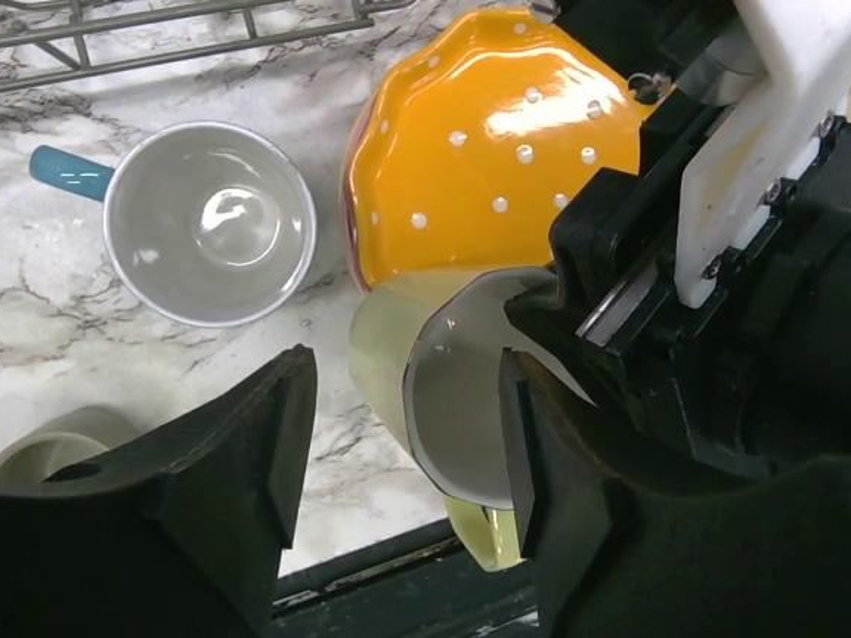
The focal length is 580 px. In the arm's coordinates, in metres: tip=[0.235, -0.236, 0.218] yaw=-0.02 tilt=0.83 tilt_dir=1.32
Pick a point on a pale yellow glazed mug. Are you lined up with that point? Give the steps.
Pale yellow glazed mug: pixel (423, 327)
Going straight down, the gripper lands at: (371, 328)
Offset right in the image ≈ 0.011 m
Offset up in the image ≈ 0.006 m
Image right, in the arm's axes = (cos(yaw), sin(yaw)) = (cos(-0.02), sin(-0.02)) = (1.000, -0.020)
Image up, in the arm's axes = (-sin(yaw), cos(yaw)) = (0.020, 1.000)
Move = offset right × image right + offset up × image up = 0.011 × (1.000, -0.020) + 0.006 × (0.020, 1.000) = (0.011, 0.006) m
Goal = tip + move = (0.235, -0.236) + (0.011, 0.006) = (0.246, -0.230) m
Distance to move = √(0.011² + 0.006²) = 0.013 m
Lined up (within 0.02 m)? 0.013 < 0.02, so yes
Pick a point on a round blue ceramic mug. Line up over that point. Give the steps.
Round blue ceramic mug: pixel (210, 216)
Going straight down, the gripper lands at: (371, 328)
Offset right in the image ≈ -0.071 m
Offset up in the image ≈ 0.047 m
Image right, in the arm's axes = (cos(yaw), sin(yaw)) = (cos(-0.02), sin(-0.02)) = (1.000, -0.020)
Image up, in the arm's axes = (-sin(yaw), cos(yaw)) = (0.020, 1.000)
Move = offset right × image right + offset up × image up = -0.071 × (1.000, -0.020) + 0.047 × (0.020, 1.000) = (-0.070, 0.048) m
Goal = tip + move = (0.235, -0.236) + (-0.070, 0.048) = (0.165, -0.188) m
Distance to move = √((-0.070)² + 0.048²) = 0.085 m
Lined up before the move (within 0.02 m)? 0.085 ≥ 0.02, so no
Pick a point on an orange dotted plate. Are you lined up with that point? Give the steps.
Orange dotted plate: pixel (485, 129)
Going straight down, the gripper lands at: (371, 328)
Offset right in the image ≈ 0.073 m
Offset up in the image ≈ 0.092 m
Image right, in the arm's axes = (cos(yaw), sin(yaw)) = (cos(-0.02), sin(-0.02)) = (1.000, -0.020)
Image up, in the arm's axes = (-sin(yaw), cos(yaw)) = (0.020, 1.000)
Move = offset right × image right + offset up × image up = 0.073 × (1.000, -0.020) + 0.092 × (0.020, 1.000) = (0.075, 0.091) m
Goal = tip + move = (0.235, -0.236) + (0.075, 0.091) = (0.310, -0.145) m
Distance to move = √(0.075² + 0.091²) = 0.118 m
Lined up (within 0.02 m)? 0.118 ≥ 0.02, so no
